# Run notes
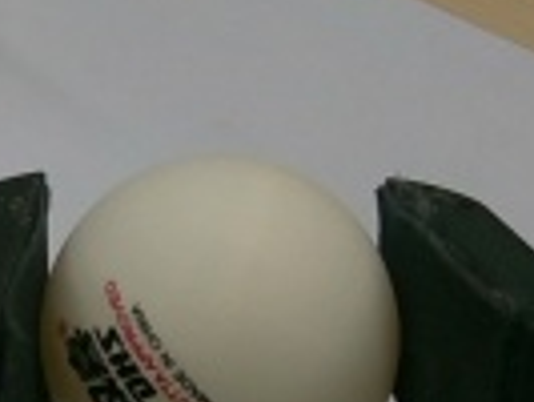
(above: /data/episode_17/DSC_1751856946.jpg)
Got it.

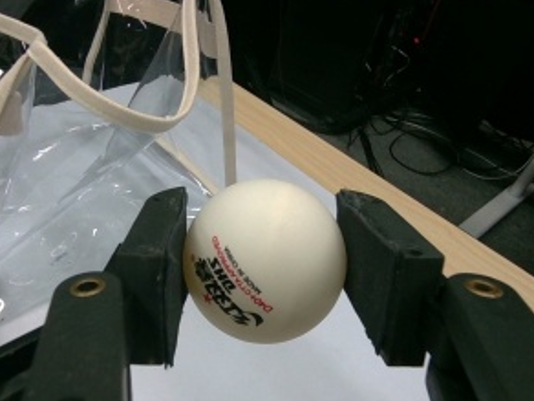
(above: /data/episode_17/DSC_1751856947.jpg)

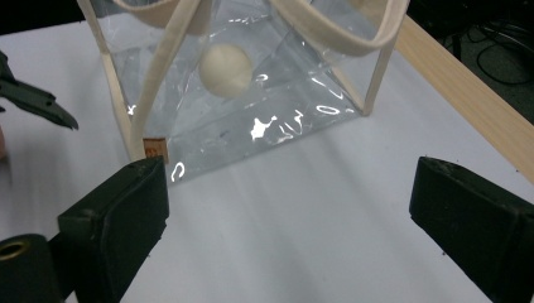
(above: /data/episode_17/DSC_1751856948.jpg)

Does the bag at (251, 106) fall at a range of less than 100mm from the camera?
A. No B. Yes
A.
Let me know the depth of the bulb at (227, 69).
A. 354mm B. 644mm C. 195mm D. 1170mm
C.
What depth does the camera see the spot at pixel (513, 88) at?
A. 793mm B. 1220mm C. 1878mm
B.
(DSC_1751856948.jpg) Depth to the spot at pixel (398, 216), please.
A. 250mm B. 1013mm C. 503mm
A.
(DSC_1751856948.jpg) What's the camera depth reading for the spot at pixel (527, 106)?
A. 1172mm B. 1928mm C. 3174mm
A.
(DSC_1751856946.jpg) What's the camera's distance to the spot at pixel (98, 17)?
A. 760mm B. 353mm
B.
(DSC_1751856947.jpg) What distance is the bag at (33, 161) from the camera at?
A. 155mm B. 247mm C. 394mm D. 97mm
C.
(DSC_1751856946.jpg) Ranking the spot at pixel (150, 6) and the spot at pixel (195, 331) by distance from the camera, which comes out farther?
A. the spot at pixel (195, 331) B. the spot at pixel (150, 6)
B.
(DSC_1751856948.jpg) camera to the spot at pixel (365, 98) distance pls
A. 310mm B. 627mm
A.
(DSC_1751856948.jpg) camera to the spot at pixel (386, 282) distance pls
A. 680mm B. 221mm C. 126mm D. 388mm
B.
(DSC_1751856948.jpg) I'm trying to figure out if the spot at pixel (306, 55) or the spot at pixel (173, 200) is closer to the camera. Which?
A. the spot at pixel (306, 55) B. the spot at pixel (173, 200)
B.
